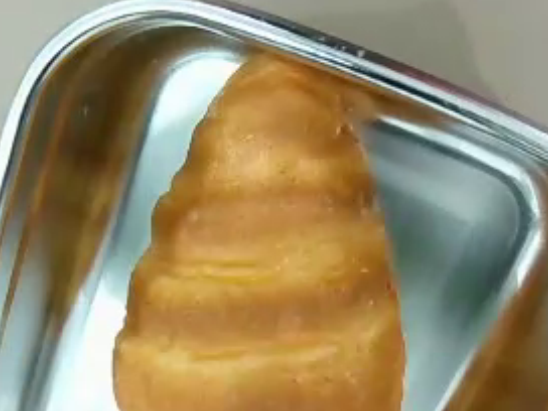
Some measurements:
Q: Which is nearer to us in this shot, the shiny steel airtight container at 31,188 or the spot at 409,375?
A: Should be the shiny steel airtight container at 31,188.
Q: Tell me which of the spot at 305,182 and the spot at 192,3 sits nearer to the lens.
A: Closer: the spot at 192,3
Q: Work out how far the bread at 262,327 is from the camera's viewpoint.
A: Around 14.6 centimeters.
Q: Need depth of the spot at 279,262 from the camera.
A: Its depth is about 14.7 centimeters.
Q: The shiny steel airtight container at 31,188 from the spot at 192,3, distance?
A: Roughly 5.0 centimeters in a straight line.
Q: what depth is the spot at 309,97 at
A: Roughly 14.9 centimeters.
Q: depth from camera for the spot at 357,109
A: Close to 16.5 centimeters.
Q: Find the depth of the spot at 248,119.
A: Roughly 14.8 centimeters.
